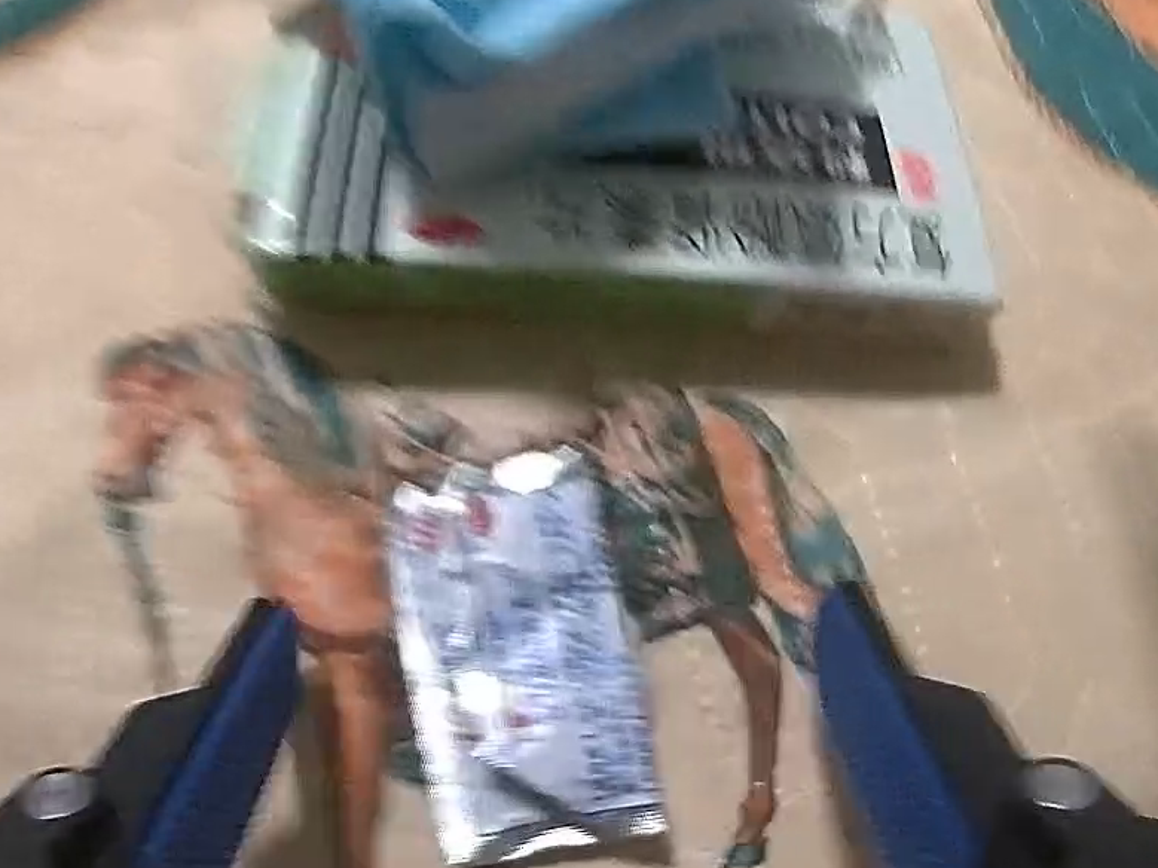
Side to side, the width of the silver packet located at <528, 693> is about 3.2 cm.
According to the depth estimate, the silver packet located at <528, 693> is 12.1 cm from the camera.
